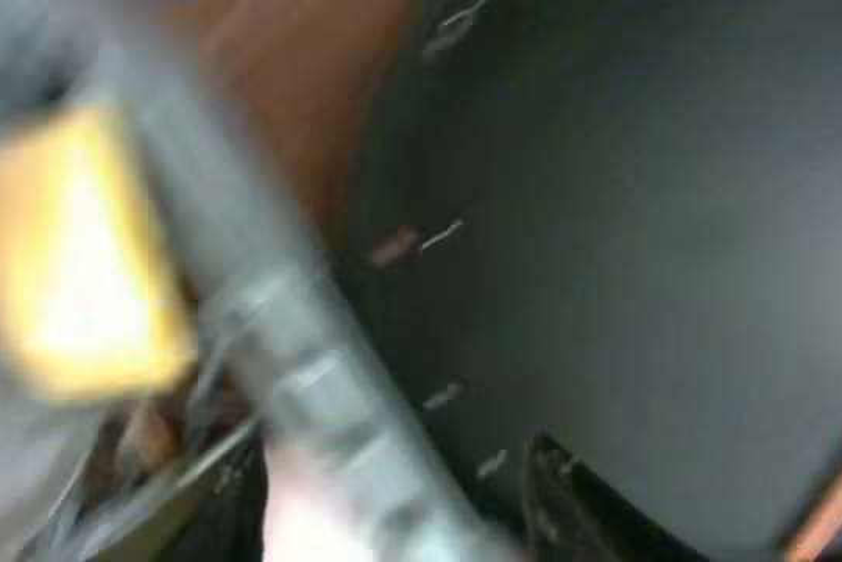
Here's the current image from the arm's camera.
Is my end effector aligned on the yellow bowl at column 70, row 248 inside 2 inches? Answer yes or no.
no

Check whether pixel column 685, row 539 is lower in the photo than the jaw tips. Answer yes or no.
yes

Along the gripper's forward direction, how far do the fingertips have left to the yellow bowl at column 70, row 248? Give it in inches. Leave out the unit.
3.3

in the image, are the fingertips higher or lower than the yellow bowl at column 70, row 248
lower

